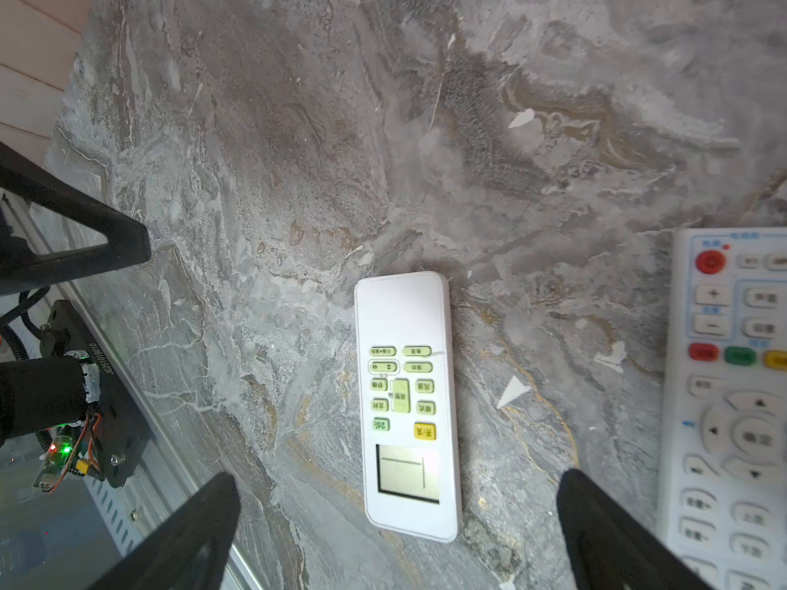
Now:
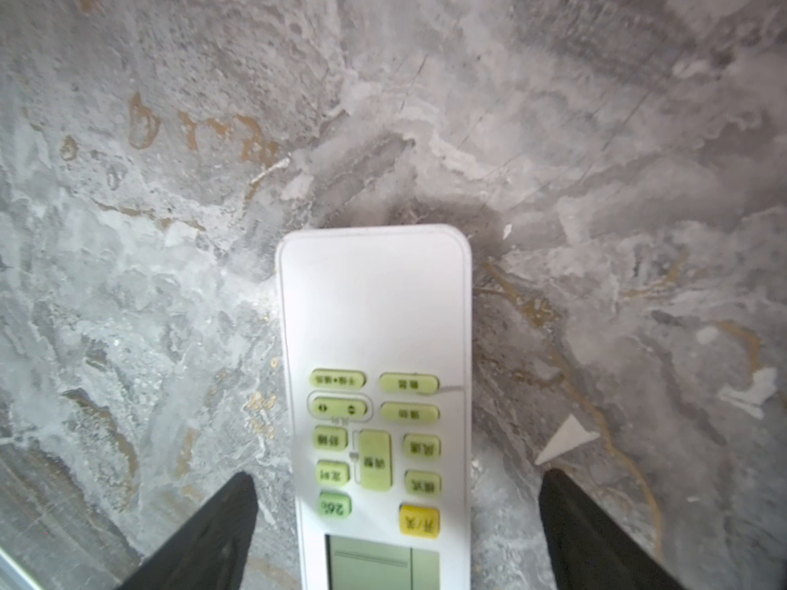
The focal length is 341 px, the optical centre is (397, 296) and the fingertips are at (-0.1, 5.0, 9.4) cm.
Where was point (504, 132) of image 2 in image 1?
[463, 225]
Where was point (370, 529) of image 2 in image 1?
[399, 438]
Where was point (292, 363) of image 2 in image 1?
[361, 349]
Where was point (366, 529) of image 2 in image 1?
[397, 438]
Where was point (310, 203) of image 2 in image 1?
[372, 266]
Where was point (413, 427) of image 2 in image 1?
[419, 375]
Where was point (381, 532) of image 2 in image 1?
[405, 439]
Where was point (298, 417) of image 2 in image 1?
[363, 380]
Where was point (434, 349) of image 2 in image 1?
[430, 333]
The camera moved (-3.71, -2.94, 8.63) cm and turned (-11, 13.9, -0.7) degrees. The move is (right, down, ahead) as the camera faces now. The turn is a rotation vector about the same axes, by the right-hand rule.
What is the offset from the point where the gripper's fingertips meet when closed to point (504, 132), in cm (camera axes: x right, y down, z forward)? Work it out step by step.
Match in image 1: (463, 225)
Lens distortion: small
Without the rotation = (463, 225) rotated by (11, -13.9, 0.7) degrees = (382, 155)
Disparity in x = 382 - 504 = -122 px
Pixels from centre = 382 - 397 = -15 px
Depth = (focal length * move right - pixels from centre * move ahead) / disparity = (341 * (-3.71) - (-15) * 8.63) / (-122) = (-1265.11 - (-129.45)) / (-122) = -1135.66 / (-122) = 9.3 cm
Right of the camera ~ 2.9 cm
Down from the camera ~ -4.2 cm
From the fingertips = (right, down, depth) - fingertips = (2.9, -4.2, 9.3) - (-0.1, 5.0, 9.4) = (3.0, -9.2, -0.1) cm
Between the fingers? no
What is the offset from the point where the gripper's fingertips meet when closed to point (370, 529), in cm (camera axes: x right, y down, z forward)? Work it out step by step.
Match in image 1: (399, 438)
Lens distortion: small
Without the rotation = (399, 438) rotated by (11, -13.9, 0.7) degrees = (316, 368)
Disparity in y = 368 - 529 = -161 px
Pixels from centre = 368 - 296 = 72 px
Depth = (focal length * move down - pixels from centre * move ahead) / disparity = (341 * (-2.94) - 72 * 8.63) / (-161) = (-1002.54 - 621.36) / (-161) = -1623.9 / (-161) = 10.1 cm
Right of the camera ~ -0.8 cm
Down from the camera ~ 6.5 cm
From the fingertips = (right, down, depth) - fingertips = (-0.8, 6.5, 10.1) - (-0.1, 5.0, 9.4) = (-0.7, 1.5, 0.7) cm
Between the fingers? maybe
